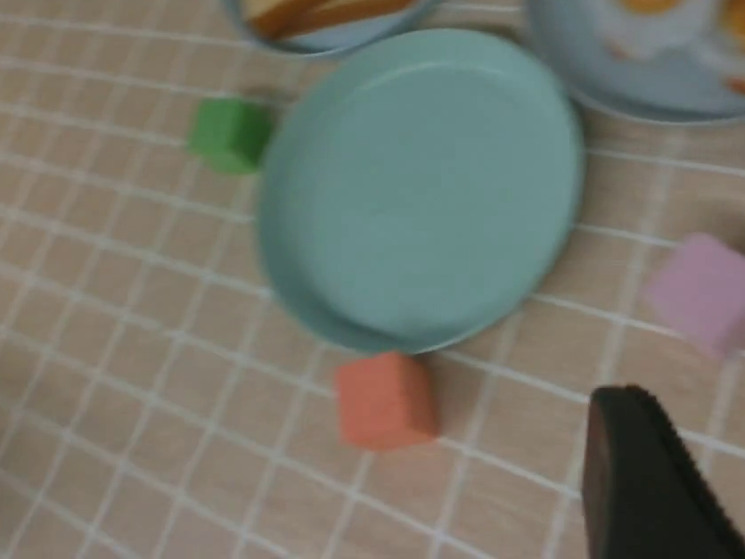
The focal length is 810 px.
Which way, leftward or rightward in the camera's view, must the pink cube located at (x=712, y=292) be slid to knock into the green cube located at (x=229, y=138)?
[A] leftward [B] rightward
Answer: A
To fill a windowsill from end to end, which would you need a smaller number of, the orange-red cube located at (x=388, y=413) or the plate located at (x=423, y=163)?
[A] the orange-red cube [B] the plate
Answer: B
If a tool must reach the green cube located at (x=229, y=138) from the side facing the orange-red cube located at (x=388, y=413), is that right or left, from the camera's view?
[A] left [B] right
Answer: B
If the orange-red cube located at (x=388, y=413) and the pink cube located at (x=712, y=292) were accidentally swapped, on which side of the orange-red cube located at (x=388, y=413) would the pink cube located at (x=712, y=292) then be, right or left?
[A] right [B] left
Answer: B
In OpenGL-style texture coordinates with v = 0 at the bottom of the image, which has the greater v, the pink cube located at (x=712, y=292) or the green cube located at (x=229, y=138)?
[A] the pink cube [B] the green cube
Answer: B
